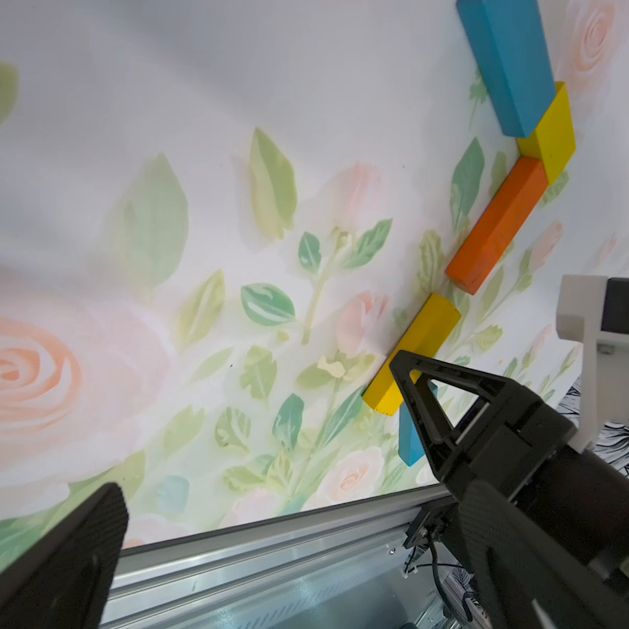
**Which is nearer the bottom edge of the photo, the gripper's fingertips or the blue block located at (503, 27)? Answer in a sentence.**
The gripper's fingertips are nearer the bottom of the photo than the blue block located at (503, 27).

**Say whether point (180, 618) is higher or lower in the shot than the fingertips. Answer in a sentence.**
Point (180, 618) is lower in the shot.

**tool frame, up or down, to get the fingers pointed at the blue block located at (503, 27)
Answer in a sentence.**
In the gripper's own frame, the vertical direction toward the blue block located at (503, 27) is up.

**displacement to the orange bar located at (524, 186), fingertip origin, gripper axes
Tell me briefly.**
About 6 inches right, 2 inches up and 7 inches forward.

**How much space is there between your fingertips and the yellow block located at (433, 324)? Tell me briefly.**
Around 7 inches to the yellow block located at (433, 324).

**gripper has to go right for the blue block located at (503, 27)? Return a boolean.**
true

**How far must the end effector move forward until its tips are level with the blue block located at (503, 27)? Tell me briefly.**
Around 5 inches to go.

